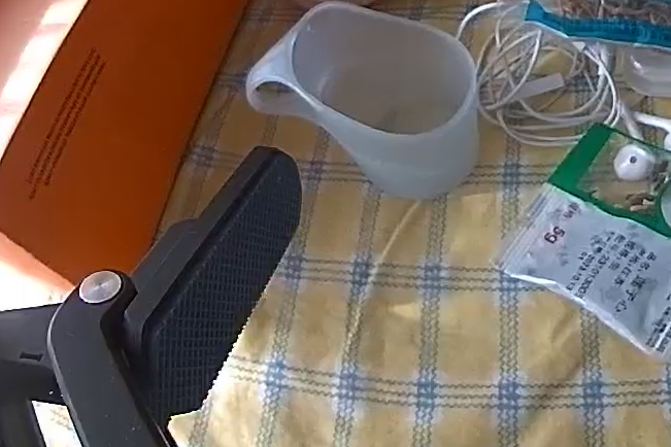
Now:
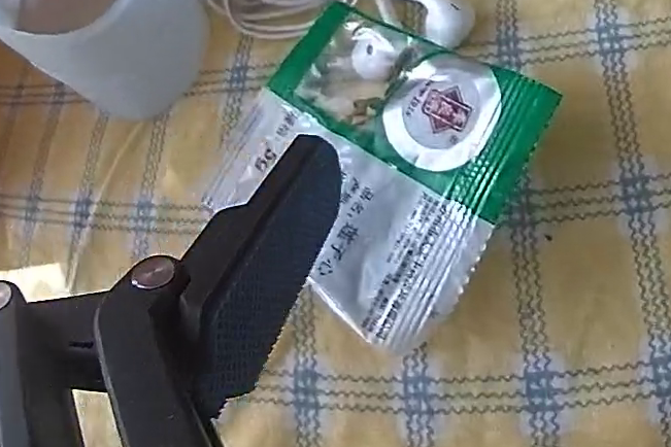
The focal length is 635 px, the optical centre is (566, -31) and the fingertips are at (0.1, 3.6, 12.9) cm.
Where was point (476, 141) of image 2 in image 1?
out of view
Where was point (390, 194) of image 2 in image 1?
[668, 256]
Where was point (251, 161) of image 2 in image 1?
[541, 235]
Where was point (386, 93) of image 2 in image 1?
[655, 190]
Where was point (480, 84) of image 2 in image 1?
out of view
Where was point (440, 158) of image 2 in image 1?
out of view
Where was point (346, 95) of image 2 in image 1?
[617, 190]
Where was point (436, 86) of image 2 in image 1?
out of view
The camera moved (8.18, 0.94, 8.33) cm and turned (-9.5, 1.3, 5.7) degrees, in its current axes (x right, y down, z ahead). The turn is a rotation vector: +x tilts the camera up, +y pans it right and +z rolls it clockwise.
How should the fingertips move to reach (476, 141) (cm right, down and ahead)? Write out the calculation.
Same point in image 1: out of view, so can't triangulate
Estimated depth ~ 14.2 cm
Right of the camera ~ -2.1 cm
Down from the camera ~ 4.0 cm
From the fingertips = (right, down, depth) - fingertips = (-2.1, 4.0, 14.2) - (0.1, 3.6, 12.9) = (-2.2, 0.4, 1.3) cm
Between the fingers? maybe
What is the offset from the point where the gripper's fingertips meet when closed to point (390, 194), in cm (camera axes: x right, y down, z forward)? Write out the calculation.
Same point in image 1: (668, 256)
Lens distortion: too large to triangulate
Estimated depth ~ 14.0 cm
Right of the camera ~ -4.2 cm
Down from the camera ~ 5.3 cm
From the fingertips = (right, down, depth) - fingertips = (-4.2, 5.3, 14.0) - (0.1, 3.6, 12.9) = (-4.3, 1.7, 1.1) cm
Between the fingers? no
